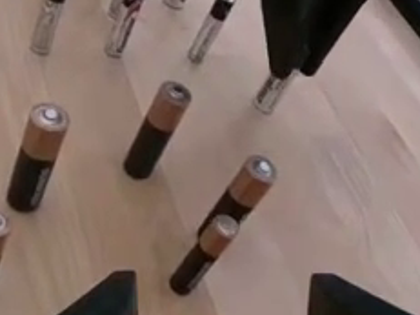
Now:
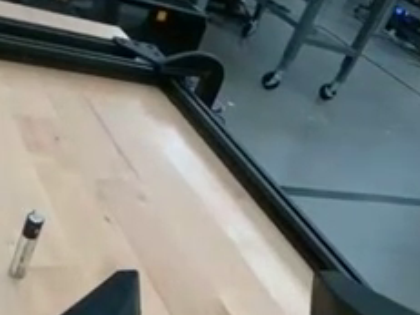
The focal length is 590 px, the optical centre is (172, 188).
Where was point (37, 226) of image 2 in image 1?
[227, 7]
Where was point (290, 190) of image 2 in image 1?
hidden
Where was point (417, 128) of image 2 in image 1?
out of view
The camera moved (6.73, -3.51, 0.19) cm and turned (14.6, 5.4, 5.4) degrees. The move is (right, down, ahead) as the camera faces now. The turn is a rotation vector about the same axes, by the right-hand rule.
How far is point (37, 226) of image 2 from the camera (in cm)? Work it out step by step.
In image 1: (227, 7)
Lens distortion: small
With the camera's turn undone = (227, 7) rotated by (-14.6, -5.4, -5.4) degrees = (160, 161)
Disparity in x = 160 - 37 = 123 px
Pixels from centre = 160 - 172 = -12 px
Depth = (focal length * move right - pixels from centre * move ahead) / disparity = (590 * 6.73 - (-12) * 0.19) / 123 = (3970.7 - (-2.28)) / 123 = 3972.98 / 123 = 32.3 cm
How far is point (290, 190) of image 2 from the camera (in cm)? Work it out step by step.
In image 1: hidden, so can't triangulate
Depth by eye ~ 230.6 cm
